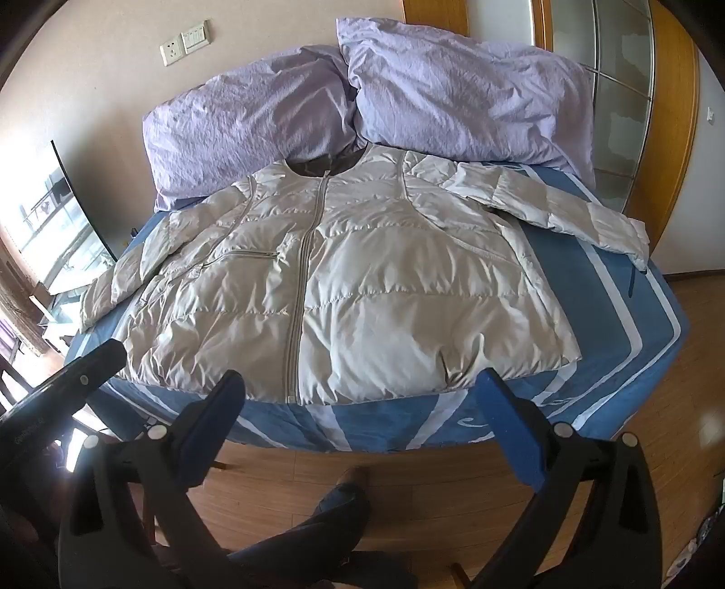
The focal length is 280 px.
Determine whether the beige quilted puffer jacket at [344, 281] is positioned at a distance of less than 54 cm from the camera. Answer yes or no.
yes
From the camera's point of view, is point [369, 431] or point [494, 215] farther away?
point [494, 215]
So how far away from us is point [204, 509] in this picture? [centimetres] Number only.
74.5
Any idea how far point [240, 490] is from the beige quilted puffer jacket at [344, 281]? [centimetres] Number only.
102.3
